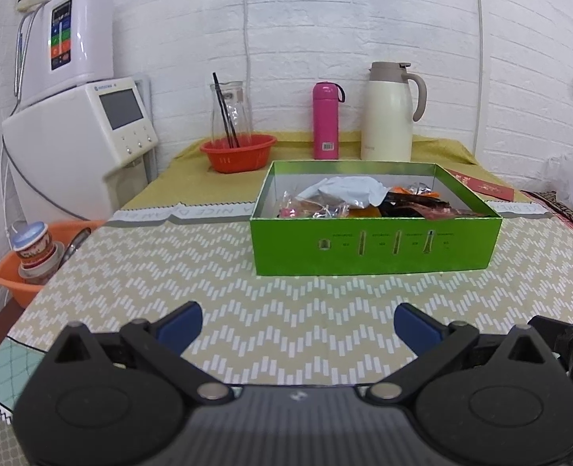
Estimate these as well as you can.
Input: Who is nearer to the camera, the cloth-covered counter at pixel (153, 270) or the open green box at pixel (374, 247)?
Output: the open green box
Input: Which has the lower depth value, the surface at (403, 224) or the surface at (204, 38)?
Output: the surface at (403, 224)
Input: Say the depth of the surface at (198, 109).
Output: roughly 74.7 centimeters
